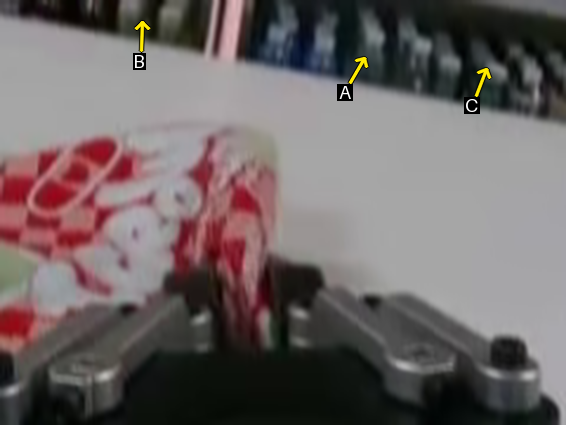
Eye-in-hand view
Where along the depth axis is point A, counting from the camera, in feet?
Around 4.2 feet.
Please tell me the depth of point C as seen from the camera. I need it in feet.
It's roughly 4.2 feet from the lens.
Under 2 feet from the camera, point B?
no
